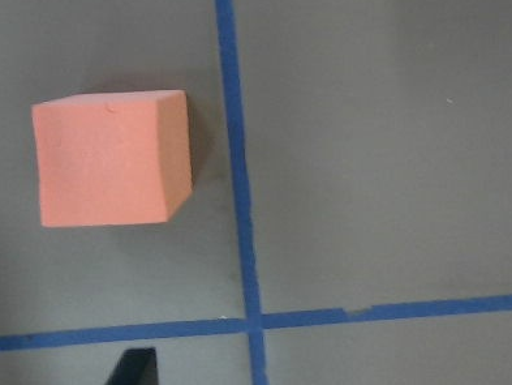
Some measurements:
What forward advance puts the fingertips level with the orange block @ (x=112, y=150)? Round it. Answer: Close to 13cm.
